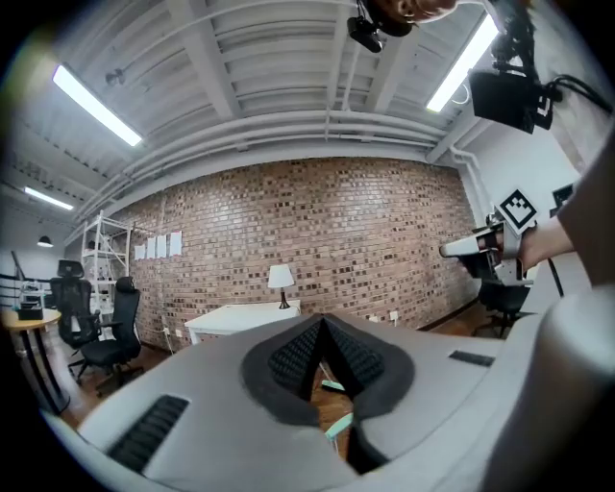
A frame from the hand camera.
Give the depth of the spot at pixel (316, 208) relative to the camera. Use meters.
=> 1.49 meters or so.
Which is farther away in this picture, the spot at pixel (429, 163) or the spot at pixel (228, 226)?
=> The spot at pixel (429, 163) is further.
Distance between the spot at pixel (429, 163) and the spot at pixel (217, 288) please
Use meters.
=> roughly 3.25 meters
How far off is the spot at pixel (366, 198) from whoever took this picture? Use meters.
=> About 1.54 meters.
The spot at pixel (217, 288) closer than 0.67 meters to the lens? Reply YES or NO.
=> NO.
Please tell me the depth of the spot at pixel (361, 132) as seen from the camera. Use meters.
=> Around 1.52 meters.
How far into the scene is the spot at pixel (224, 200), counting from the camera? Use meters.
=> 1.45 meters or so.
